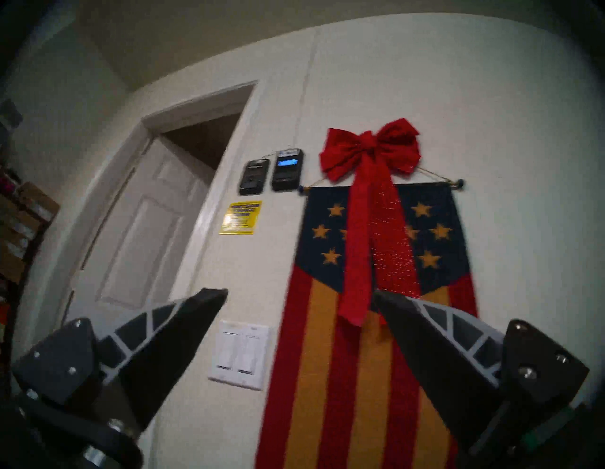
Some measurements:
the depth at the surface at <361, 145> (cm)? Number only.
55.7
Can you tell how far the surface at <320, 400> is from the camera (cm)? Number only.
34.3
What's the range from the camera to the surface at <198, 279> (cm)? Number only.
53.3
